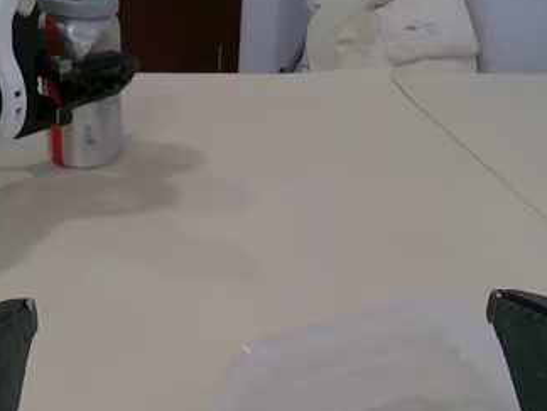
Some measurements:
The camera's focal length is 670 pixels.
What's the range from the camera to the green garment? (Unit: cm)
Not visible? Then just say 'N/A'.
N/A

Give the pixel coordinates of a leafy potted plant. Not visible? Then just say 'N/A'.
N/A

Where in the image do you see the jar, and how far from the camera (in cm)? Not visible? Then just say 'N/A'.
x=88, y=139, 46.2 centimetres

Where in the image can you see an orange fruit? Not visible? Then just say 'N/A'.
N/A

